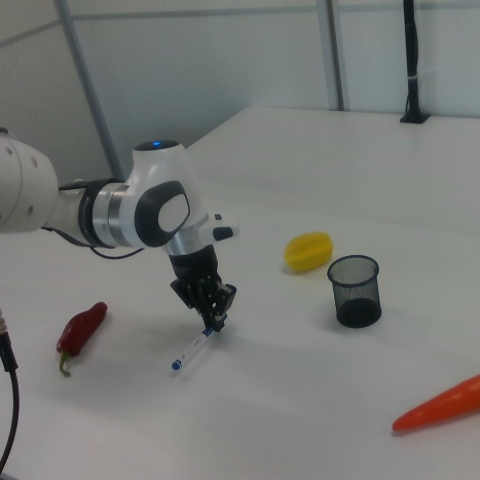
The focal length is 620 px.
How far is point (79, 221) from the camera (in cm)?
90.5
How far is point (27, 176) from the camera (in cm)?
67.0
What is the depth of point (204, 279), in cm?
105.5
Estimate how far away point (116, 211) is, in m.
0.880
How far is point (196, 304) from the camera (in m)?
1.105
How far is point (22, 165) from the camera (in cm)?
66.7
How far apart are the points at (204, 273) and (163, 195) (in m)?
0.186
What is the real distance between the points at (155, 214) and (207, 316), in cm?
29.5
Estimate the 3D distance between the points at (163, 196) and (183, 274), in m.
0.181
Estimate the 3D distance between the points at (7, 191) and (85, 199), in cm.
25.6
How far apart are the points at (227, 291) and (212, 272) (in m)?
0.041
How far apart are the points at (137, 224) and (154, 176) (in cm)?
8.2
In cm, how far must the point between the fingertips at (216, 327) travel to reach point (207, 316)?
2.9
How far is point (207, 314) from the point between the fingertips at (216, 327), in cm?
3.2
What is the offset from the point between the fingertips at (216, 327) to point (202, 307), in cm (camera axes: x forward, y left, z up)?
-2.1, 2.0, 3.8
